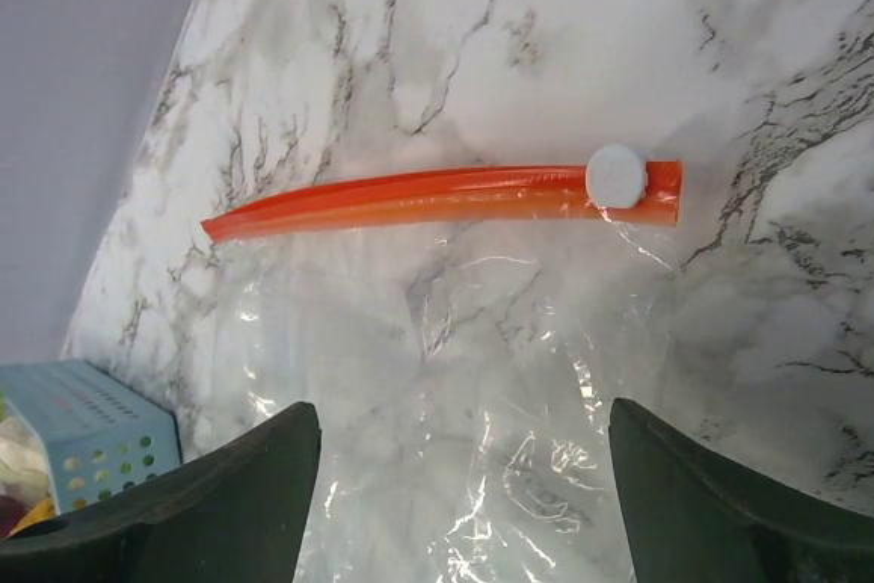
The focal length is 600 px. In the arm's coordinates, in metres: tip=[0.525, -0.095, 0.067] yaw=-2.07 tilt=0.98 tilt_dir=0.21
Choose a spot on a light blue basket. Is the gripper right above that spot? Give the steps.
Light blue basket: at (106, 437)
Going straight down, the gripper lands at: (574, 376)
Gap right in the image ≈ -0.355 m
Gap up in the image ≈ -0.095 m
Image right, in the arm's axes = (cos(yaw), sin(yaw)) = (cos(-2.07), sin(-2.07)) = (-0.479, -0.878)
Image up, in the arm's axes = (-sin(yaw), cos(yaw)) = (0.878, -0.479)
Move = gap right × image right + gap up × image up = -0.355 × (-0.479, -0.878) + (-0.095) × (0.878, -0.479) = (0.087, 0.357) m
New position = tip + move = (0.525, -0.095) + (0.087, 0.357) = (0.612, 0.262) m
Distance to move = √(0.087² + 0.357²) = 0.367 m
Lined up (within 0.02 m)? 0.367 ≥ 0.02, so no
